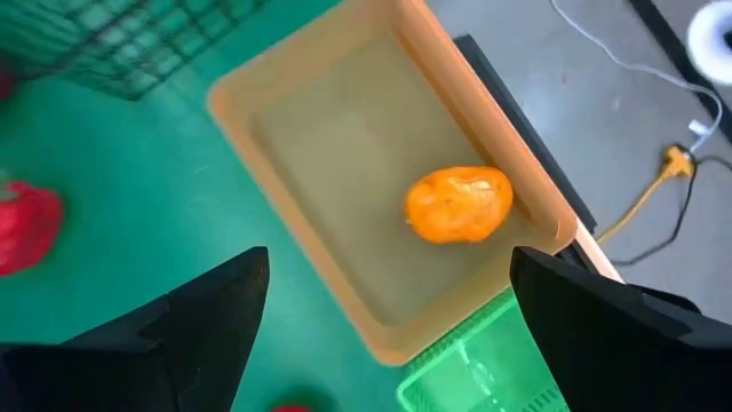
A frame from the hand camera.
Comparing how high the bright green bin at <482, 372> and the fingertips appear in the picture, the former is lower.
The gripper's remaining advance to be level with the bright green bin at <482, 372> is 16.4 centimetres.
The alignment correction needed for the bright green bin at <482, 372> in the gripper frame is 9.6 centimetres to the right and 20.5 centimetres down.
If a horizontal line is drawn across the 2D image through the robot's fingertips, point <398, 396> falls below it.
